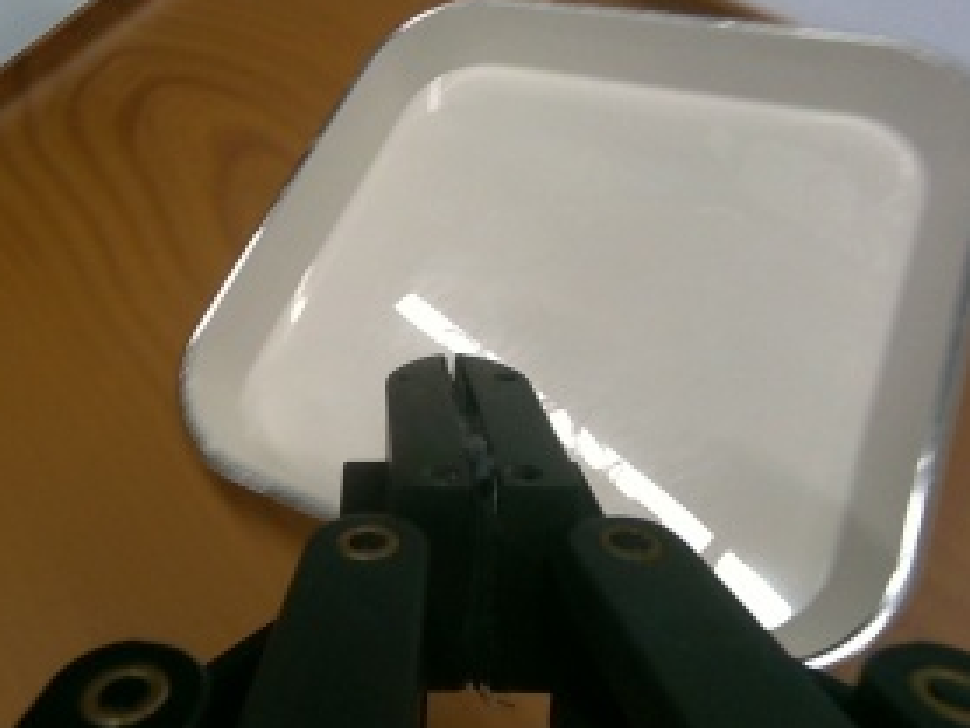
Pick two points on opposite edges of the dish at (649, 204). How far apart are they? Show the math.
Real size ≈ 16.5 cm
Edge pixels: (289, 187), (959, 381)
Apparent size = √((959 - 289)² + (381 - 187)²) = 698 px
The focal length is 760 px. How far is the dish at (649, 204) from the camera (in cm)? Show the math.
Distance from the camera = focal length · real size / apparent size = 760 · 16.5 / 698 = 18.0 cm
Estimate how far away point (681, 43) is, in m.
0.208
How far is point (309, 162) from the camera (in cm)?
21.8
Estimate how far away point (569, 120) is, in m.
0.208
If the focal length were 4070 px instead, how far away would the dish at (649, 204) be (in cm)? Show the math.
Distance from the camera = focal length · real size / apparent size = 4070 · 16.5 / 698 = 96.2 cm
